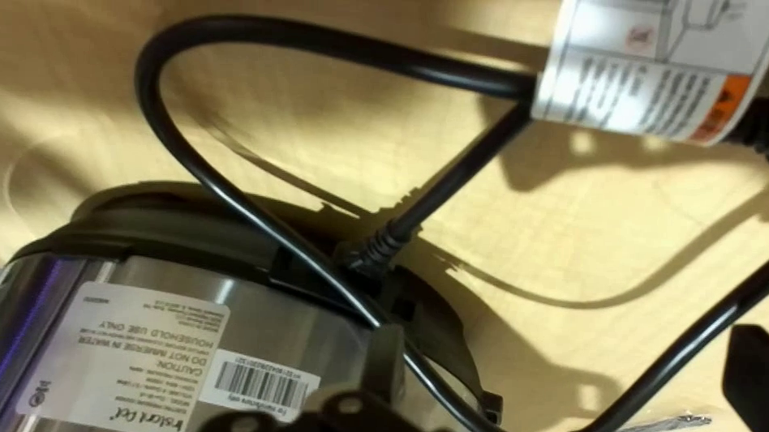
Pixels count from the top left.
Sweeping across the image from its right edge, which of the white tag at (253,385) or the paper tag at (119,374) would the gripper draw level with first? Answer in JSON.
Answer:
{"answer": "the white tag"}
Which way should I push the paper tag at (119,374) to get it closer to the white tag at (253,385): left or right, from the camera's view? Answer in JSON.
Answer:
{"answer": "right"}
